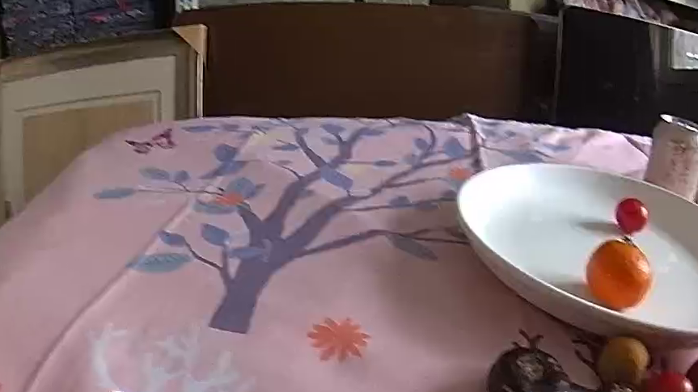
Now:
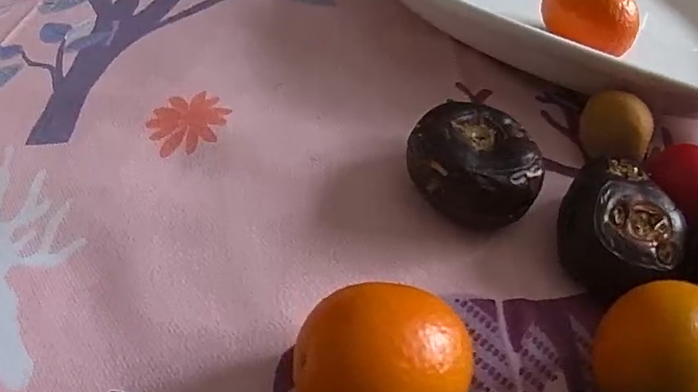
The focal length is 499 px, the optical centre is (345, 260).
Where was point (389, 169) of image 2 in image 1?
[475, 388]
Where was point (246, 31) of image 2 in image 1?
[374, 274]
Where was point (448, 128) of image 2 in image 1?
[514, 365]
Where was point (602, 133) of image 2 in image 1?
[612, 366]
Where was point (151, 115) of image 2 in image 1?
[311, 329]
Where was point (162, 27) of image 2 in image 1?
[308, 256]
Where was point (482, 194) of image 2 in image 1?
out of view
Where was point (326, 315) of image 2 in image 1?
out of view
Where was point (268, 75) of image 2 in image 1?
[392, 312]
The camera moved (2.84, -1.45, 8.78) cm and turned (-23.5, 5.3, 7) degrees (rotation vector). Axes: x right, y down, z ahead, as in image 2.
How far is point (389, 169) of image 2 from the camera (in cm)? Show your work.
Same point in image 1: (475, 388)
Lens distortion: too large to triangulate
Depth by eye ≈ 15.8 cm
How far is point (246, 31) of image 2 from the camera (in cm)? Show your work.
Same point in image 1: (374, 274)
Lens distortion: too large to triangulate
Depth by eye ≈ 21.2 cm
